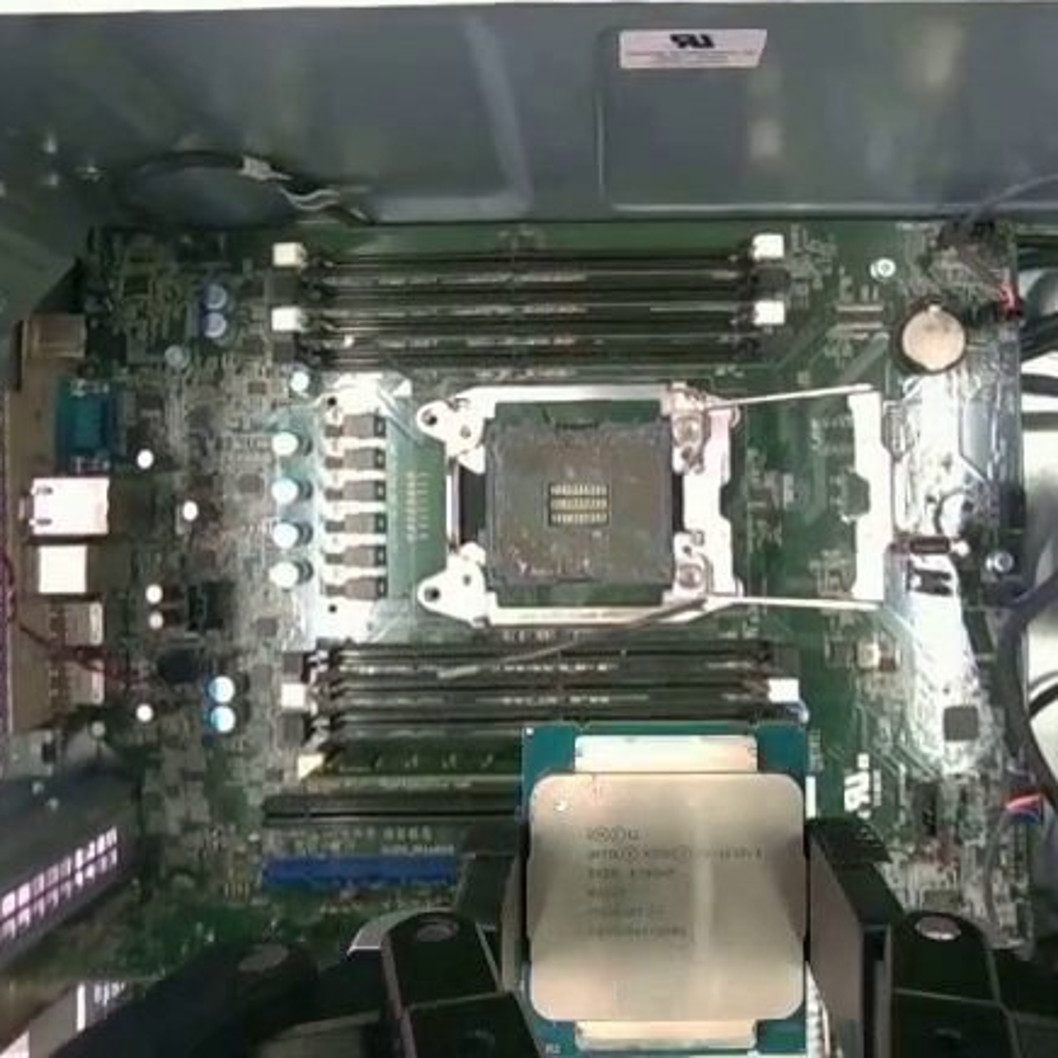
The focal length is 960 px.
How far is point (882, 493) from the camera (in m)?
0.309
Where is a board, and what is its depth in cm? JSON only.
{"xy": [818, 440], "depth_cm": 31.0}
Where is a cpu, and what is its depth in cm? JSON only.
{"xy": [666, 899], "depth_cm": 14.4}
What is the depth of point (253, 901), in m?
0.299
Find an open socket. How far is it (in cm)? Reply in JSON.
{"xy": [590, 503], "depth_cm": 30.6}
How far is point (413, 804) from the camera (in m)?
0.305
